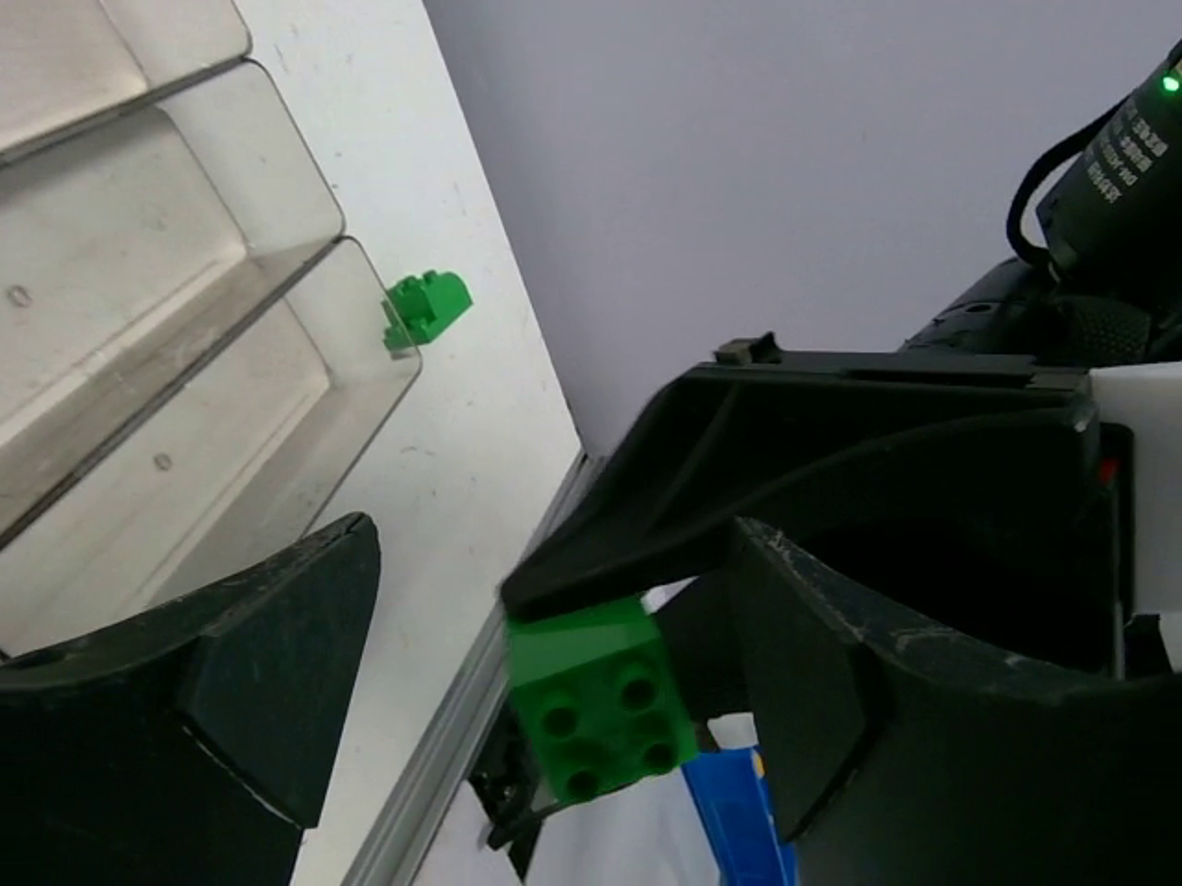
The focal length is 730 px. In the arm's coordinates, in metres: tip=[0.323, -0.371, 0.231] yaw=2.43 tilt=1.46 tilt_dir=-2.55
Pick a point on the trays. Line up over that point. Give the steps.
Trays: at (277, 407)
Spot straight below the gripper: left of the image
Error right in the image ≈ 0.109 m
Error up in the image ≈ 0.119 m
Image right, in the arm's axes = (cos(yaw), sin(yaw)) = (cos(2.43), sin(2.43)) = (-0.757, 0.653)
Image up, in the arm's axes = (-sin(yaw), cos(yaw)) = (-0.653, -0.757)
Move = error right × image right + error up × image up = 0.109 × (-0.757, 0.653) + 0.119 × (-0.653, -0.757) = (-0.160, -0.019) m
Goal = tip + move = (0.323, -0.371) + (-0.160, -0.019) = (0.163, -0.390) m
Distance to move = √((-0.160)² + (-0.019)²) = 0.161 m
Lined up before the move (within 0.02 m)? 0.161 ≥ 0.02, so no
